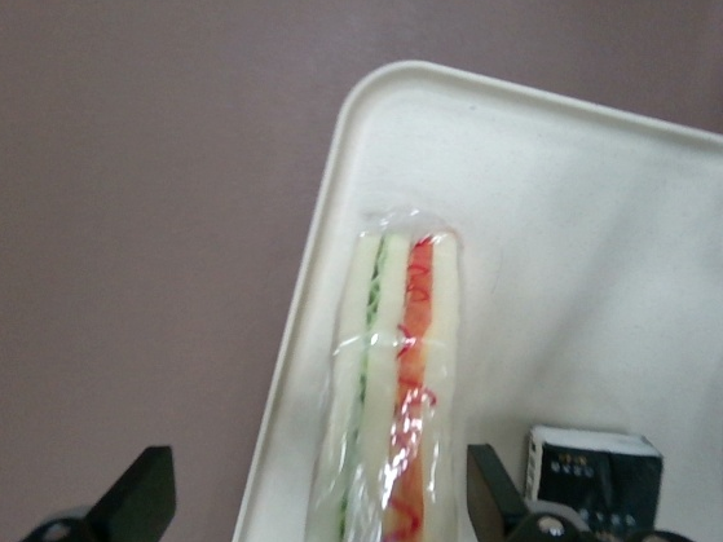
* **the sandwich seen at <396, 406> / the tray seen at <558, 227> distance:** 12 cm
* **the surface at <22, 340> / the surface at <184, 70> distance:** 18 cm
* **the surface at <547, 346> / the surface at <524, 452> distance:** 6 cm
